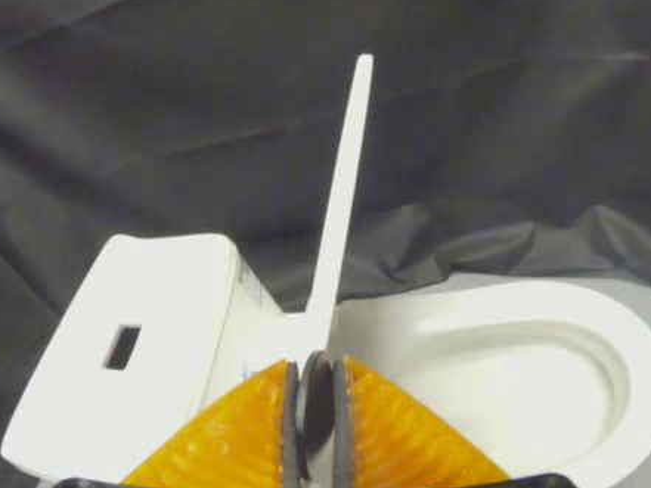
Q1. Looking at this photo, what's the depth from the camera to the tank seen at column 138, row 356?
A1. Roughly 441 millimeters.

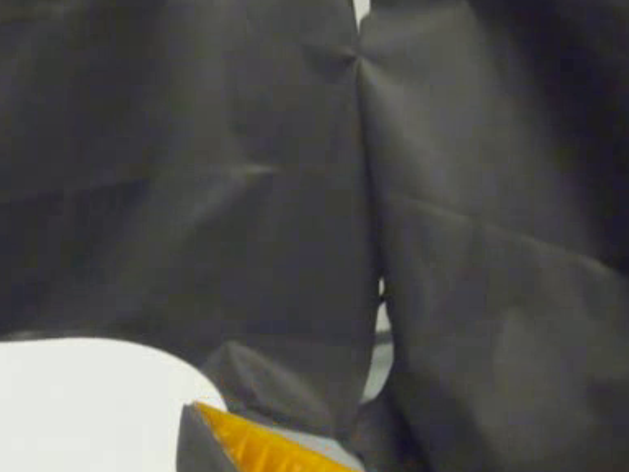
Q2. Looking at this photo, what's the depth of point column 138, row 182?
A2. Roughly 992 millimeters.

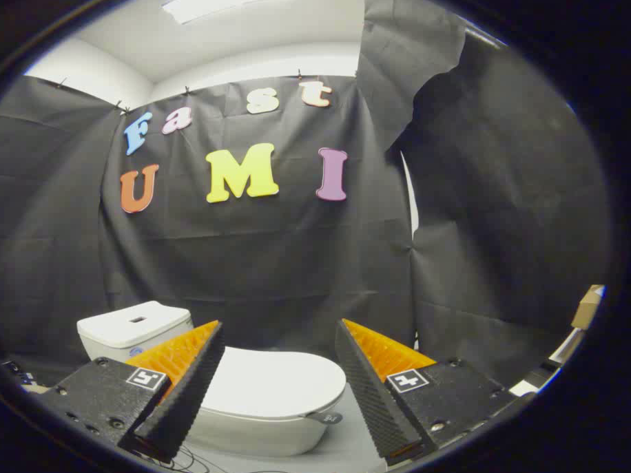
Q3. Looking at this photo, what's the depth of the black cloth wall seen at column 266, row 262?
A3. Roughly 1075 millimeters.

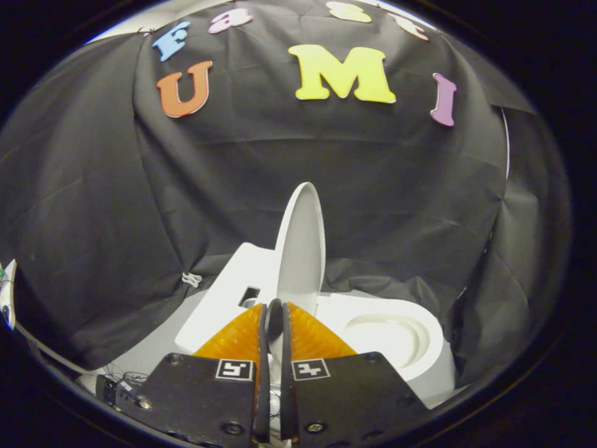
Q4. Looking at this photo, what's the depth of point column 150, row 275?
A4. Roughly 900 millimeters.

